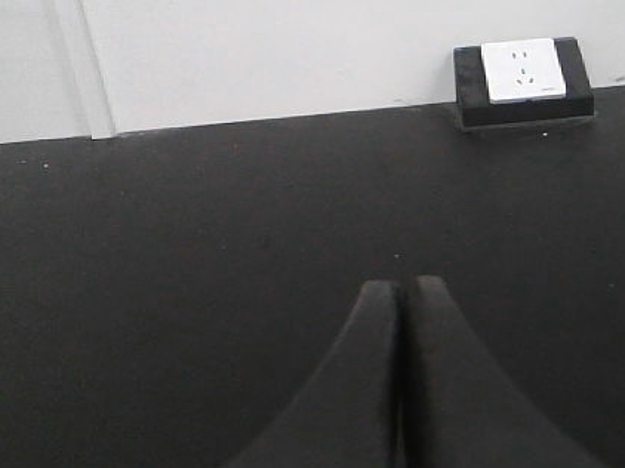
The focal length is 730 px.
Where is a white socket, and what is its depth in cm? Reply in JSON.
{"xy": [523, 71], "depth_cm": 81.4}
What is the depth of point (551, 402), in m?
0.419
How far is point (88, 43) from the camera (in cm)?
83.4
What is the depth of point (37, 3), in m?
0.813
